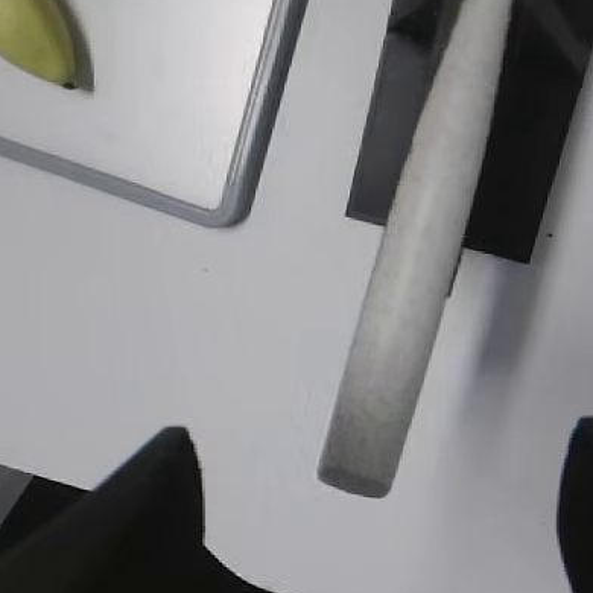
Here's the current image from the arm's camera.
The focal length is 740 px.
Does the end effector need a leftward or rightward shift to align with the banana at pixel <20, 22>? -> Left.
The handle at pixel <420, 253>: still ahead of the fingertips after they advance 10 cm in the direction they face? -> No.
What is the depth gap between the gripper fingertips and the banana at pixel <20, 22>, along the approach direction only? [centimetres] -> 19.9 cm.
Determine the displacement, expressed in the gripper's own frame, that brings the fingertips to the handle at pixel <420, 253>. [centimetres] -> 0.9 cm right, 2.0 cm up, 5.6 cm forward.
